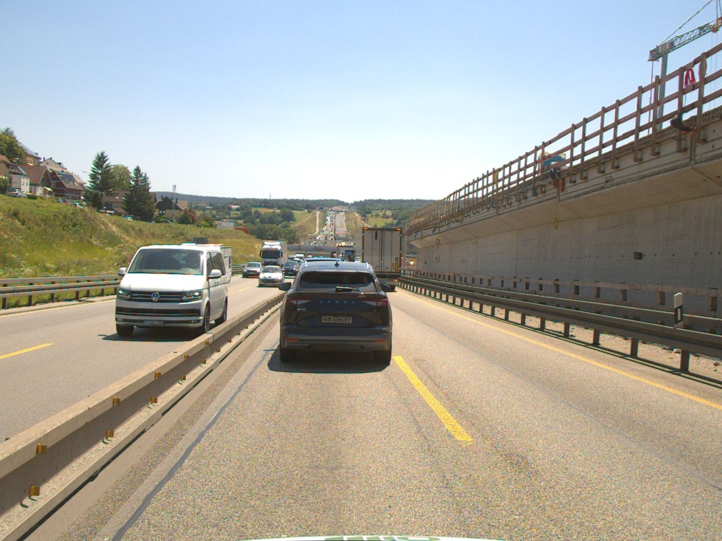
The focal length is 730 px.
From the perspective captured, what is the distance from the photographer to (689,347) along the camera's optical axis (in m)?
11.6

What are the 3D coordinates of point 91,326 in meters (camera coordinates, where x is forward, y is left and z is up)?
(17.57, 6.55, -1.29)

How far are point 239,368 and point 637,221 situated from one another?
52.3 feet

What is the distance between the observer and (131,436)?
6089mm

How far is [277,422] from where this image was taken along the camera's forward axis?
7.21m

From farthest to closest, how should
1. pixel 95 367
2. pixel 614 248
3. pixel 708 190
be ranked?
pixel 614 248 > pixel 708 190 > pixel 95 367

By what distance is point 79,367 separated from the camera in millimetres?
10701

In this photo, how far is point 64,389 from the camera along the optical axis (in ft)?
29.0

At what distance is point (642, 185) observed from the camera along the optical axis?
20.6 m

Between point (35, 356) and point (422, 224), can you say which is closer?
point (35, 356)

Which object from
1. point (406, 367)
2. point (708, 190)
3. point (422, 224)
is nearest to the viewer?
point (406, 367)

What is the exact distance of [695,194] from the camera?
19096 millimetres

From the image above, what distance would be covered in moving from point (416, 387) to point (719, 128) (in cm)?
1089

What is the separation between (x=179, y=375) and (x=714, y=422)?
19.3 feet

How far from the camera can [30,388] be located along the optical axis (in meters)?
8.84

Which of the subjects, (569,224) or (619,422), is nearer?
(619,422)

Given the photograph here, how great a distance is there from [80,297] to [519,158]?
1977 centimetres

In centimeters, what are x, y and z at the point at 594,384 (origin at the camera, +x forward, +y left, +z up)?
(1020, -323, -150)

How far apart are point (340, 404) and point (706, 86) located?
42.9 ft

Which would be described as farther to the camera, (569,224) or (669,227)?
(569,224)

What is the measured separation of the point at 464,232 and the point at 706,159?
32.0 meters

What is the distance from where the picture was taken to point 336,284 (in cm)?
1093

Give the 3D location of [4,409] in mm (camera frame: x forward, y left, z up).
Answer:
(7625, 3773, -1403)
